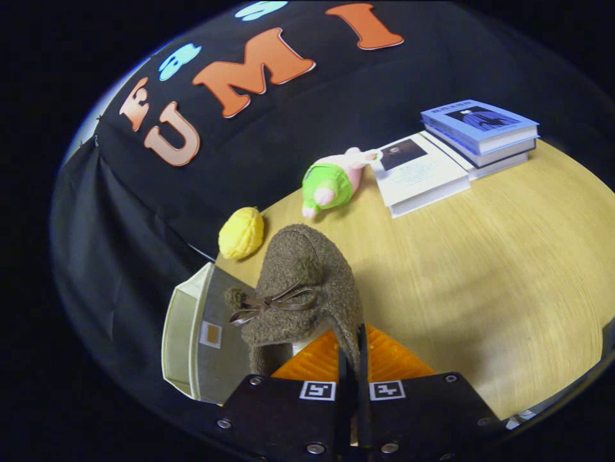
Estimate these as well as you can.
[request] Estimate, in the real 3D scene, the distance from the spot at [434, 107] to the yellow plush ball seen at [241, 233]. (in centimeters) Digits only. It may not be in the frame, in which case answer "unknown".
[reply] 75.6
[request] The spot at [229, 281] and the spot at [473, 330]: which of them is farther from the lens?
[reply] spot at [229, 281]
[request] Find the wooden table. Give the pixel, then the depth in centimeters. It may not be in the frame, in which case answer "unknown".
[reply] [502, 269], 17.8 centimeters
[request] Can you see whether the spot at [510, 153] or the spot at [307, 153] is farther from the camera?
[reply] spot at [307, 153]
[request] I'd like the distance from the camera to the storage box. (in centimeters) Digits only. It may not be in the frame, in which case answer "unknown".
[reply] 20.9
